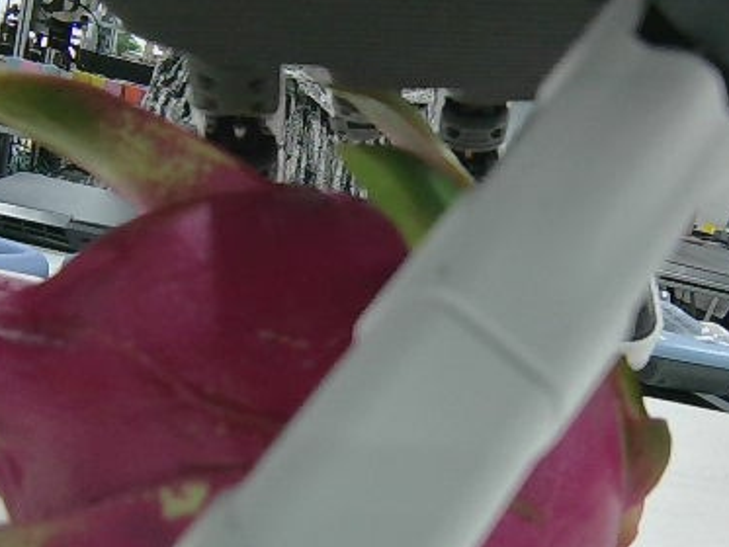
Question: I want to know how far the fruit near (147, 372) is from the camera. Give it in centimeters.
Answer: Approximately 11.6 cm.

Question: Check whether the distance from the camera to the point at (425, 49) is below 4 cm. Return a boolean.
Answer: false

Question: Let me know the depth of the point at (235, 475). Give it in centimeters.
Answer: It's about 11.2 cm away.

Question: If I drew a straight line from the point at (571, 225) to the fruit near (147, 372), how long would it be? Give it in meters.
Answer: approx 0.066 m

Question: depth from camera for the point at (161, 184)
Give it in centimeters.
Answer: The depth is 13.5 cm.

